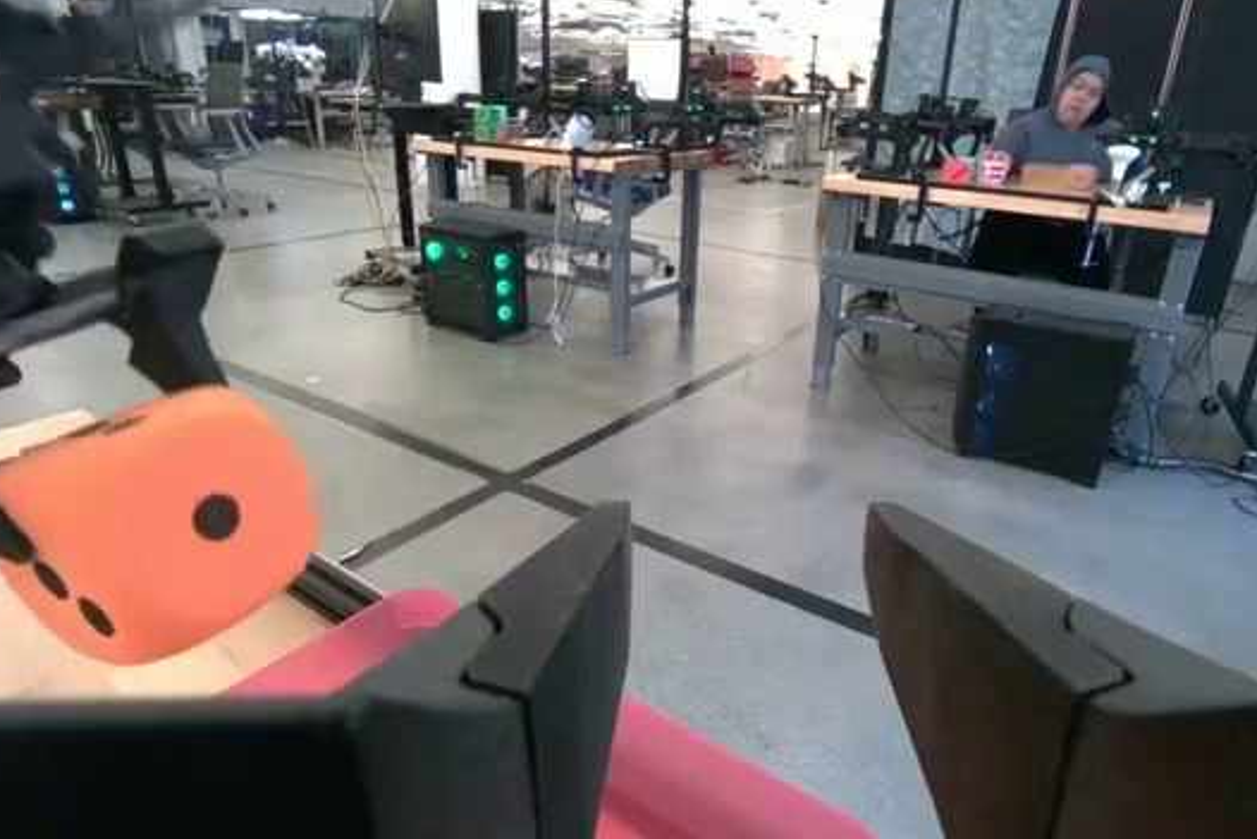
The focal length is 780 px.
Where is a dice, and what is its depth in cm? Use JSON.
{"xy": [158, 505], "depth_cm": 27.7}
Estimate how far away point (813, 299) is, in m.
4.39
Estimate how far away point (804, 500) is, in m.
2.37
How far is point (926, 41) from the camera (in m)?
3.62
